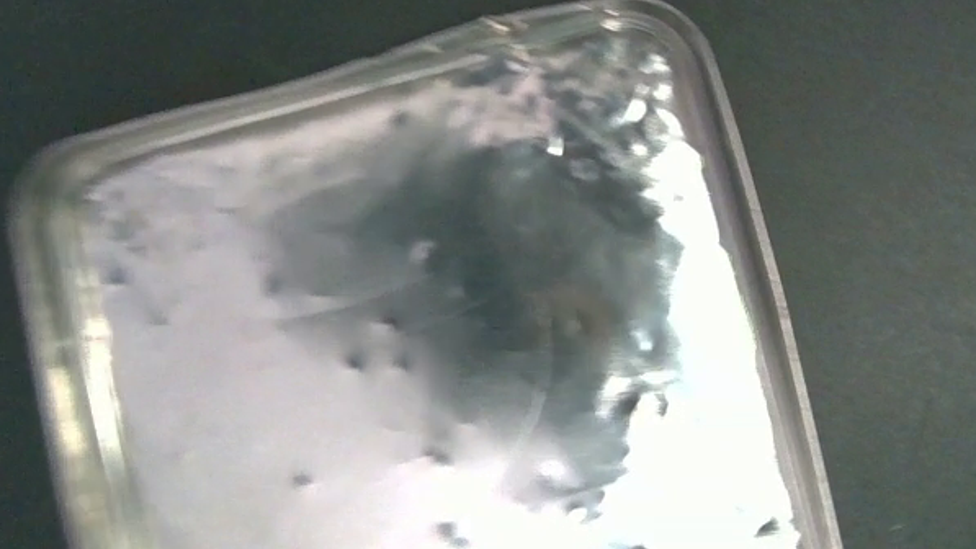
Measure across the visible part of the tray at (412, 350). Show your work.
Physical size ≈ 20.0 cm
Edges: (47, 438), (778, 282)
Size in pixels = √((778 − 47)² + (438 − 282)²) = 747 px
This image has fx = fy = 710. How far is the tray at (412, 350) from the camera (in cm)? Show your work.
Distance = focal length × physical size / size in pixels = 710 × 20.0 / 747 = 19.0 cm
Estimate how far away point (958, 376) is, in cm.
18.1
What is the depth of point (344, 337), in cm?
18.7
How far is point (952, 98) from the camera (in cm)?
18.3
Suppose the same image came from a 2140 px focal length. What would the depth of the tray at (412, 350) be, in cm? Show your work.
Distance = focal length × physical size / size in pixels = 2140 × 20.0 / 747 = 57.3 cm
